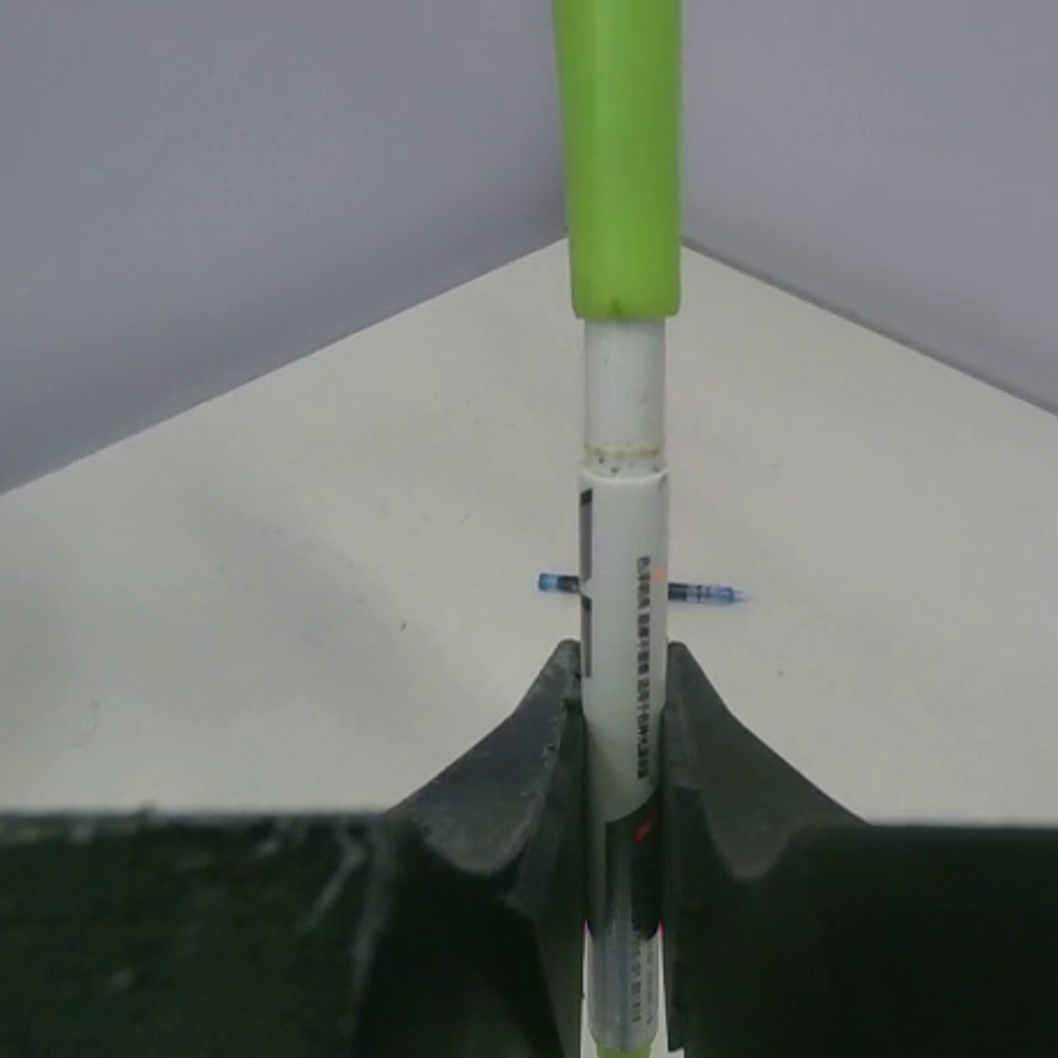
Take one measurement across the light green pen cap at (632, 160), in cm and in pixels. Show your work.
Physical size ≈ 1.0 cm
Endpoints: (565, 160), (680, 160)
Size in the image = 680 - 565 = 115 px
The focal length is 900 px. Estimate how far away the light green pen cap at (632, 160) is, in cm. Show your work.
Distance from the camera = focal length * physical size / size in the image = 900 * 1.0 / 115 = 7.8 cm
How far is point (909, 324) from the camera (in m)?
0.70
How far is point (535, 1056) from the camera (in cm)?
7.4
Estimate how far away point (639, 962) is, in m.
0.12
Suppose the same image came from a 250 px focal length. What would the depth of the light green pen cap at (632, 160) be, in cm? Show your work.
Distance from the camera = focal length * physical size / size in the image = 250 * 1.0 / 115 = 2.2 cm
